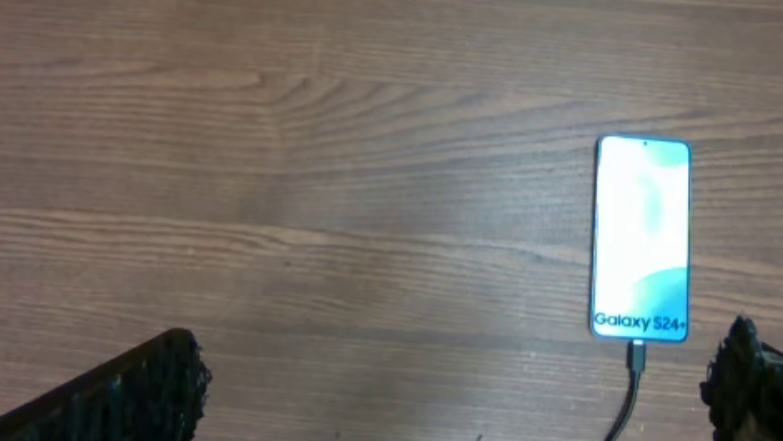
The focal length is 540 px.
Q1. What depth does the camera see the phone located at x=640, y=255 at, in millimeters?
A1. 421 mm

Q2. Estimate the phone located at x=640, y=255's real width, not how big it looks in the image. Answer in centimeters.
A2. 7.4 cm

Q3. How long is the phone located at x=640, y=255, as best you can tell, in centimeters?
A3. 15.7 cm

